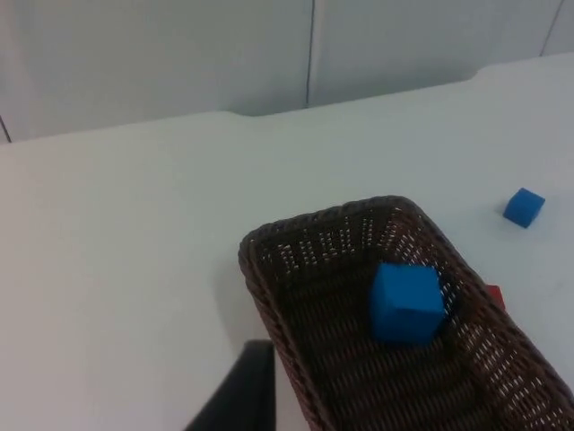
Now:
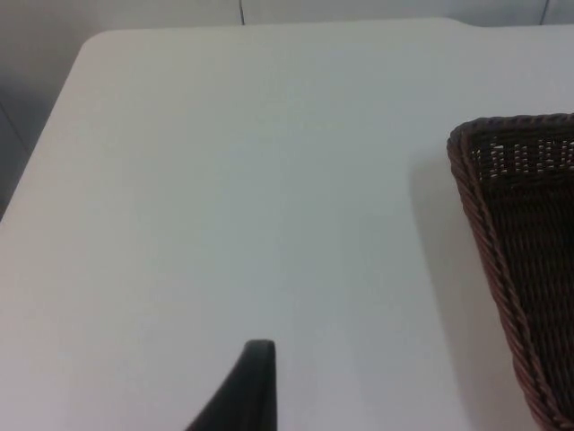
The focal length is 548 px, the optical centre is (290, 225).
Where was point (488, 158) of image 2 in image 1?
[279, 258]
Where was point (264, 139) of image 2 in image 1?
[51, 273]
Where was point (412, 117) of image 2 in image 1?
[205, 220]
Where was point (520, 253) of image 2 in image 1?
[324, 346]
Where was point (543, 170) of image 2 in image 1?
[329, 258]
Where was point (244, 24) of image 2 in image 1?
[10, 142]
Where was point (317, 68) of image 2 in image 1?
[99, 181]
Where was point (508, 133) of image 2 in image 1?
[291, 234]
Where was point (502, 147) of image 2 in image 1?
[289, 246]
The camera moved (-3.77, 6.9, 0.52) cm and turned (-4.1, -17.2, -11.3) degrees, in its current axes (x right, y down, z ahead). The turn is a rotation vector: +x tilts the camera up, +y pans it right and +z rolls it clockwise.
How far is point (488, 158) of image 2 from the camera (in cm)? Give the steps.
Match in image 1: (279, 258)
Lens distortion: small
Corrected for the turn = (279, 258) rotated by (4.1, 17.2, 11.3) degrees = (444, 233)
Shift in y = 233 - 158 = 75 px
Pixels from centre = 233 - 225 = 8 px
Depth = (focal length × move down - pixels from centre × move ahead) / shift = (548 × 6.9 - 8 × 0.52) / 75 = (3781.2 - 4.16) / 75 = 3777.04 / 75 = 50.4 cm
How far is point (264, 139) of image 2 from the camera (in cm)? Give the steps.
Match in image 1: (51, 273)
Lens distortion: small
Corrected for the turn = (51, 273) rotated by (4.1, 17.2, 11.3) degrees = (228, 203)
Shift in y = 203 - 139 = 64 px
Pixels from centre = 203 - 225 = -22 px
Depth = (focal length × move down - pixels from centre × move ahead) / shift = (548 × 6.9 - (-22) × 0.52) / 64 = (3781.2 - (-11.44)) / 64 = 3792.64 / 64 = 59.3 cm
